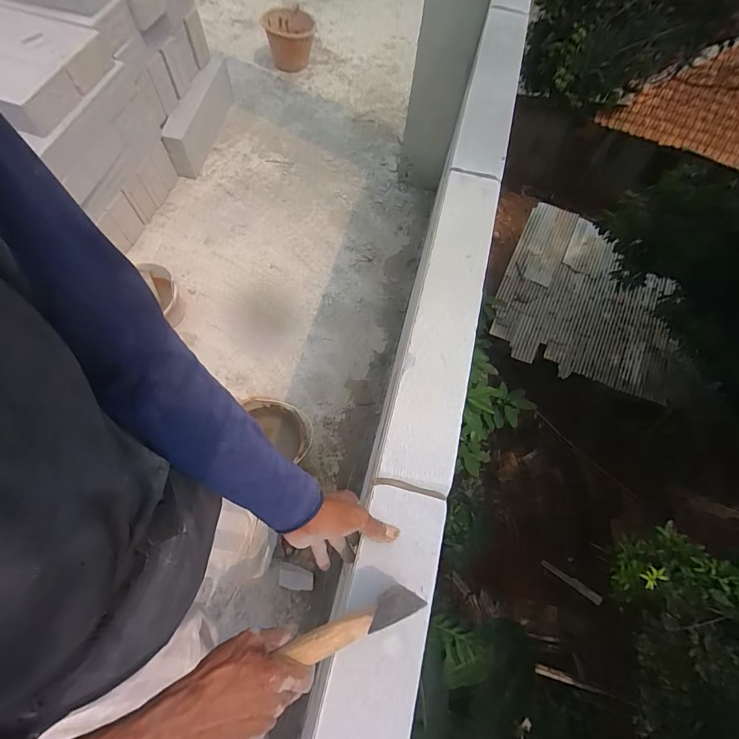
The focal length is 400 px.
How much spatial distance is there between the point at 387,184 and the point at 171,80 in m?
1.06

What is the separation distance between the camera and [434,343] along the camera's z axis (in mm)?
622

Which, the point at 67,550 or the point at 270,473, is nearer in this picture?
the point at 67,550

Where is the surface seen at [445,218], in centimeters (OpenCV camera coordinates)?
(14.0, -28.0, 74.6)

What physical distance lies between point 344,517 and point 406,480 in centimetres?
11.8

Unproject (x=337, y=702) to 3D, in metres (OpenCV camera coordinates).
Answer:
(-0.035, 0.366, 0.438)

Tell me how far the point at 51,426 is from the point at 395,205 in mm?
1957

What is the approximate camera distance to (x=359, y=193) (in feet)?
6.62

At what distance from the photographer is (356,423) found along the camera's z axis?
4.757 feet

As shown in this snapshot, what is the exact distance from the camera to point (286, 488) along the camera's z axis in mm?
420

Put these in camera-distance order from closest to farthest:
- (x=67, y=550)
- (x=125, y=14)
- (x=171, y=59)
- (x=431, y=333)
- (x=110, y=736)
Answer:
(x=67, y=550) < (x=110, y=736) < (x=431, y=333) < (x=125, y=14) < (x=171, y=59)

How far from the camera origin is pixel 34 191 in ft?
0.71

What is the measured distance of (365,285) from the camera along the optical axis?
1753 millimetres

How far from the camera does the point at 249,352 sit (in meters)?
1.57

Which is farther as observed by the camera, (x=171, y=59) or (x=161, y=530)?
(x=171, y=59)

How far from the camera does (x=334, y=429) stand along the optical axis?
1.43m

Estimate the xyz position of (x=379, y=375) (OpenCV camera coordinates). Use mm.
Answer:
(40, 24, 1553)

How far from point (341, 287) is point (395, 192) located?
62.3 centimetres

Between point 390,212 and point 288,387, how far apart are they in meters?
1.02

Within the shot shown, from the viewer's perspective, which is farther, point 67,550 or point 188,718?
point 188,718

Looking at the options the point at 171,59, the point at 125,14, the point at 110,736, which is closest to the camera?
the point at 110,736

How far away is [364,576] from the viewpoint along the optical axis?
1.563 ft

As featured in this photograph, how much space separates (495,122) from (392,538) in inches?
38.17
